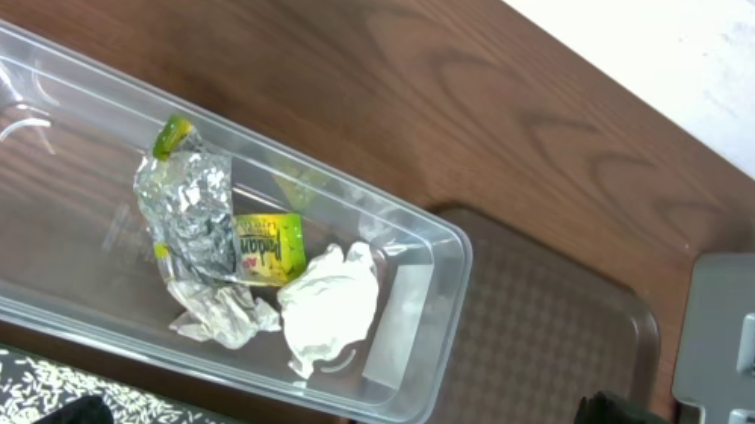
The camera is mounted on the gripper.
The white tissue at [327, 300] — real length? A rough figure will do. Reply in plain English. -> Measured end to end, the white tissue at [327, 300] is approximately 9 cm.
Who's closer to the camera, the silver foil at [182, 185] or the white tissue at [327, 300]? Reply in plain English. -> Measured from the camera, the closer of the silver foil at [182, 185] and the white tissue at [327, 300] is the silver foil.
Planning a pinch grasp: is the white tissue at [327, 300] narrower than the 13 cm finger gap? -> yes
